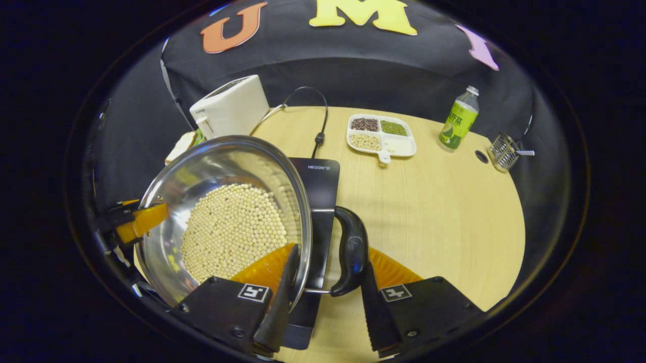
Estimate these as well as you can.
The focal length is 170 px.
Point (260, 264) or point (366, 208), which one's closer? Answer in a sentence. Answer: Out of point (366, 208) and point (260, 264), closest to the camera is point (260, 264).
Which one is closer to the lens, point (294, 226) or point (302, 104), in this image? Answer in a sentence. Answer: Checking point (294, 226) against point (302, 104), the one with less depth is point (294, 226).
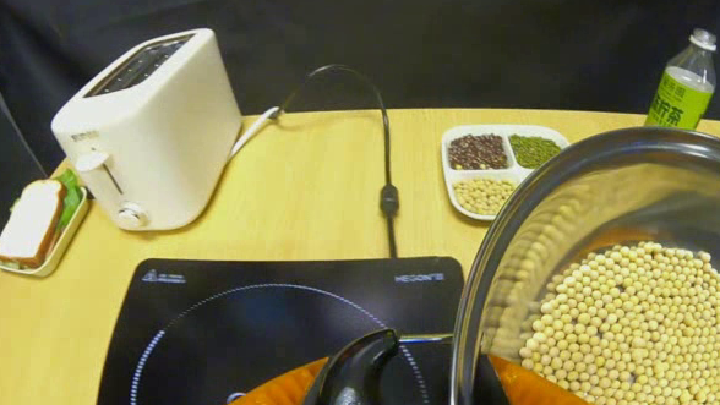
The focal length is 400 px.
Point (611, 54) or point (304, 241), which one's closer? Answer in a sentence. Answer: Out of point (304, 241) and point (611, 54), closest to the camera is point (304, 241).
Which one is closer to the lens, point (174, 23) or point (146, 390), in this image? Answer in a sentence. Answer: Checking point (174, 23) against point (146, 390), the one with less depth is point (146, 390).
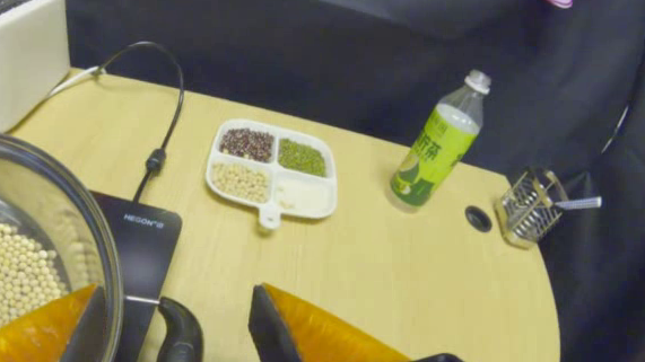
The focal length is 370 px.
Point (157, 27) or point (104, 125), which one's closer? Answer in a sentence. Answer: Out of point (104, 125) and point (157, 27), closest to the camera is point (104, 125).
Which one is closer to the lens, point (43, 220) or point (459, 120), in this image? Answer in a sentence. Answer: Checking point (43, 220) against point (459, 120), the one with less depth is point (43, 220).
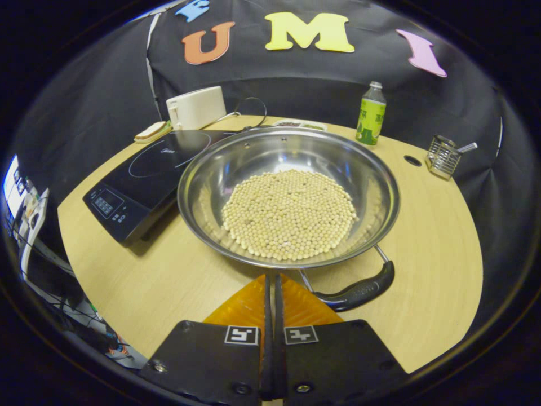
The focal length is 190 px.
Point (175, 194) or point (236, 175), which one's closer? Answer in a sentence. Answer: Out of point (236, 175) and point (175, 194), closest to the camera is point (175, 194).
Which one is closer to the lens, point (333, 300) or point (188, 199), in this image? Answer in a sentence. Answer: Checking point (333, 300) against point (188, 199), the one with less depth is point (333, 300).
